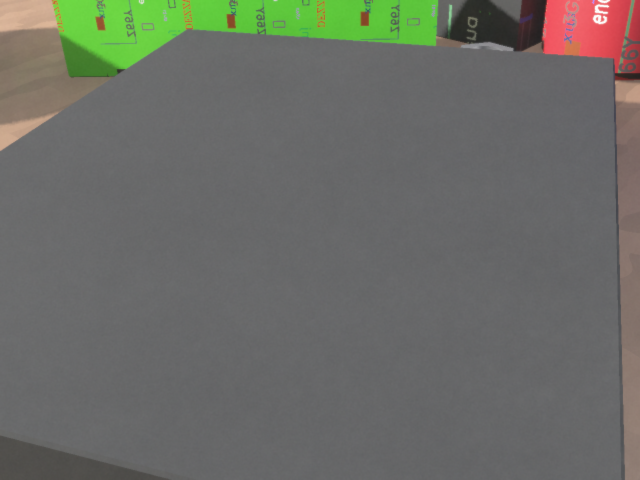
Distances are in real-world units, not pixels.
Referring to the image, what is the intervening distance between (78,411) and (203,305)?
0.040 m

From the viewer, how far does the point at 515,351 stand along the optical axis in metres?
0.159

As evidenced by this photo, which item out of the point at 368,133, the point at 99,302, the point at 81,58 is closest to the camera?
the point at 99,302

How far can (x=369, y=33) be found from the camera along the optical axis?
0.370 meters

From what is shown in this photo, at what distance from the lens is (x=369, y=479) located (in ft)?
0.433

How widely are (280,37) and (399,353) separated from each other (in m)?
0.228

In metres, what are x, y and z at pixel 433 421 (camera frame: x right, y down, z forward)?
(0.022, 0.035, 0.143)

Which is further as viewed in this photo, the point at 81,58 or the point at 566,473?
the point at 81,58

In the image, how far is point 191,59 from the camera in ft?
1.075

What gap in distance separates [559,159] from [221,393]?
0.458ft

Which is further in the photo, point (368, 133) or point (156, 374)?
point (368, 133)

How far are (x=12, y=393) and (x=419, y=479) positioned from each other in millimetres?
85

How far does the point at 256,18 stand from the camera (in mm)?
369

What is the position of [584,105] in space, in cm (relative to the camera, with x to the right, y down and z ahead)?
(9.7, -4.9, 27.0)

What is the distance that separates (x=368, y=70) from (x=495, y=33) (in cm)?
12.6

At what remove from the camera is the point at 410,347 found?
161 millimetres

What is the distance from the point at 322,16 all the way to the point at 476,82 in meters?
0.107

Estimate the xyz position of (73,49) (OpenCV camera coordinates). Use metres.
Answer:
(-0.128, -0.099, 0.382)

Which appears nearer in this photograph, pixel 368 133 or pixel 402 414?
pixel 402 414

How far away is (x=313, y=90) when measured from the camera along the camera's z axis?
29.2cm

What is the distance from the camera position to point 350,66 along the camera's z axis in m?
0.313

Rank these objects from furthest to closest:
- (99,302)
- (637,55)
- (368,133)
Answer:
1. (637,55)
2. (368,133)
3. (99,302)

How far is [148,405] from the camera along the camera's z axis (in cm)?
14.9
